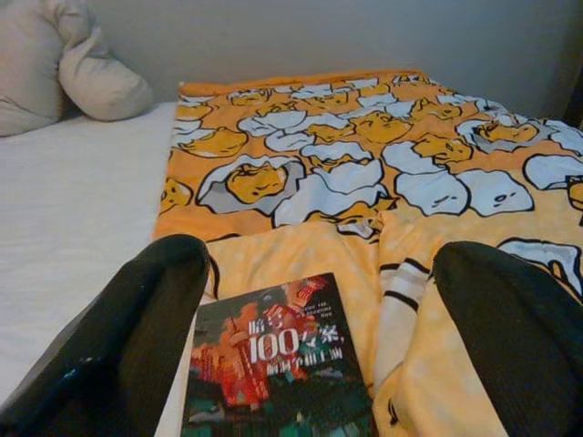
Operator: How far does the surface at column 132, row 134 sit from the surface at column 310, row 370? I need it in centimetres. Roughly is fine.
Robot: Approximately 76 cm
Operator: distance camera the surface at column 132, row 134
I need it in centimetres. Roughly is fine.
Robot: Approximately 86 cm
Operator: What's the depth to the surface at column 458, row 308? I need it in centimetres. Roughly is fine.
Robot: Approximately 10 cm
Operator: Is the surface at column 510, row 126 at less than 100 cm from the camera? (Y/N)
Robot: Y
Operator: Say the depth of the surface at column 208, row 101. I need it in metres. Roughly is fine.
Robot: Approximately 1.01 m
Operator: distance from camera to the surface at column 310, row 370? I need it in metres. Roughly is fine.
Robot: Approximately 0.29 m
